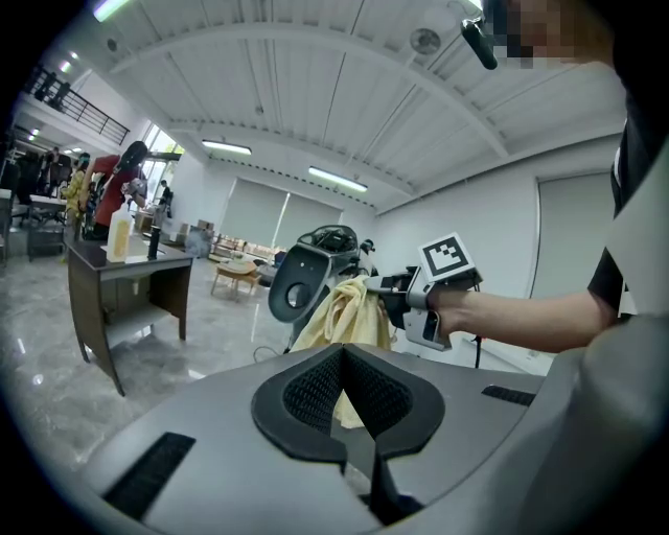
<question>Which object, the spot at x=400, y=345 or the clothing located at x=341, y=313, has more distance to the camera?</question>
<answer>The spot at x=400, y=345</answer>
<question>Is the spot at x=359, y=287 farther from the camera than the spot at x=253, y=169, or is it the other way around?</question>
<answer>The spot at x=253, y=169</answer>
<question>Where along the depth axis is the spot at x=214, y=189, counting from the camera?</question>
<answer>11.0 feet</answer>
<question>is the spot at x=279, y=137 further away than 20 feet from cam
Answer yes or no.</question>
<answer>No</answer>
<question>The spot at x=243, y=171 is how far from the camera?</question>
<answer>11.4 feet</answer>
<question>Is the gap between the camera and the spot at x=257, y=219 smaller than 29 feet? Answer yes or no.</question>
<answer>Yes</answer>
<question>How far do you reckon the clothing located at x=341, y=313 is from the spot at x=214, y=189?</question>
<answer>16.4 feet</answer>
